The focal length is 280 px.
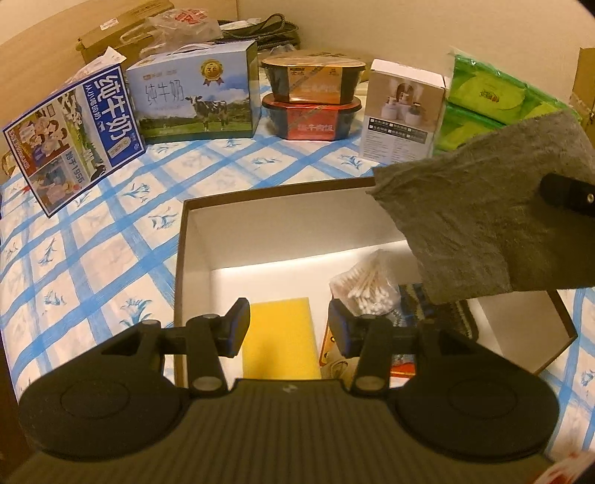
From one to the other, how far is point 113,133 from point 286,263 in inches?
18.38

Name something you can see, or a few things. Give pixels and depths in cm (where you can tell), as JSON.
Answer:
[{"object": "grey cloth", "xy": [483, 223], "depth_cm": 15.1}, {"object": "open cardboard box", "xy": [197, 238]}, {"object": "yellow sponge", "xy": [277, 335], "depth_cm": 25.1}, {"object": "white product box", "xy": [401, 115], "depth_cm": 42.5}]

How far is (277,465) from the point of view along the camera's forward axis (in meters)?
0.036

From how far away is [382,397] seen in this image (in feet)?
0.183

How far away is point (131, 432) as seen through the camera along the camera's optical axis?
39mm

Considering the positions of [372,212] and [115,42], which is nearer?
[372,212]

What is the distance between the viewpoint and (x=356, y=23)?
0.866 metres

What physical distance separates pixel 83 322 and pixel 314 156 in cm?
48.4

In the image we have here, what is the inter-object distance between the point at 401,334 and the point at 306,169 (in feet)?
1.416

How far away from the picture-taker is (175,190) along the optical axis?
1.506 ft

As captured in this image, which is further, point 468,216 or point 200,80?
point 200,80

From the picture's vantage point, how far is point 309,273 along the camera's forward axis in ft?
1.115

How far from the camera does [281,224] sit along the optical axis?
0.302 meters

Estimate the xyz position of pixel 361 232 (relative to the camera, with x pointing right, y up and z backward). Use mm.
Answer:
(90, 5, -338)

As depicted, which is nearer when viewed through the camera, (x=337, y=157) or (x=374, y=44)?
(x=337, y=157)

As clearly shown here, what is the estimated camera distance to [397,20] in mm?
752

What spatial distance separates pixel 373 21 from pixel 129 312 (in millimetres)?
1204

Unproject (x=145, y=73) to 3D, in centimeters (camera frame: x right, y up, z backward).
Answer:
(-30.4, 34.3, -45.6)
